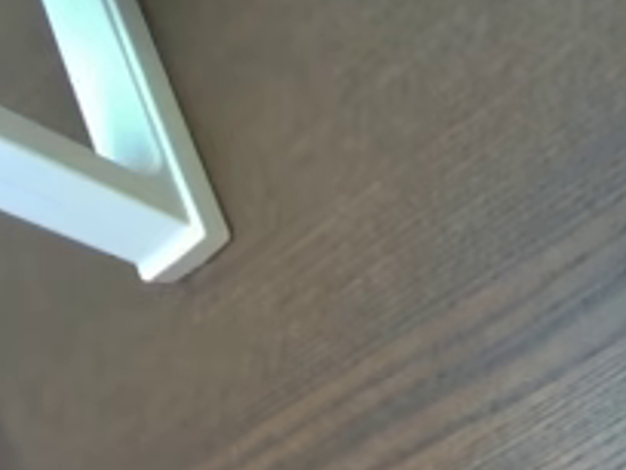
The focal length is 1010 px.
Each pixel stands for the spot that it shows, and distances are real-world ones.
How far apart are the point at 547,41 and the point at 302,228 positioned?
0.09 m

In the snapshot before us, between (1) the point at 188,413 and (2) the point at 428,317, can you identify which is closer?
(2) the point at 428,317

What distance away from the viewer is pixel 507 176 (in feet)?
0.81

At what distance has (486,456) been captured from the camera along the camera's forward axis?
237 millimetres

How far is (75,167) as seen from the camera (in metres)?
0.27

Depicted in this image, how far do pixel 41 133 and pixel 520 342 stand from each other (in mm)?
127

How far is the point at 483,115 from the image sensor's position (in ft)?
0.83

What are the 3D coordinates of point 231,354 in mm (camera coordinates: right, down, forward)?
(-21, 33, 290)

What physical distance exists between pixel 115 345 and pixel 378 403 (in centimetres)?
9.6

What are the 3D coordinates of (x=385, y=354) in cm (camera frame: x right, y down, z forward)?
(1.9, 3.1, 25.9)

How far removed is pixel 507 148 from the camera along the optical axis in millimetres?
247

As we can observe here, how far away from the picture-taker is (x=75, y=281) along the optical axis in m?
0.33

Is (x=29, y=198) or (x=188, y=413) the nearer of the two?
(x=29, y=198)

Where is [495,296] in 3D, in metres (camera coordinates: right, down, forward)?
(0.045, 0.015, 0.243)

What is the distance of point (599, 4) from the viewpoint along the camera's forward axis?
238mm

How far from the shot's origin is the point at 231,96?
306 mm

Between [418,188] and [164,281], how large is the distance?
85mm

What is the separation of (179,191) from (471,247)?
89mm

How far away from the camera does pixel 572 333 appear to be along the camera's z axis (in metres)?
0.23

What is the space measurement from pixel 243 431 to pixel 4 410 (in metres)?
0.10
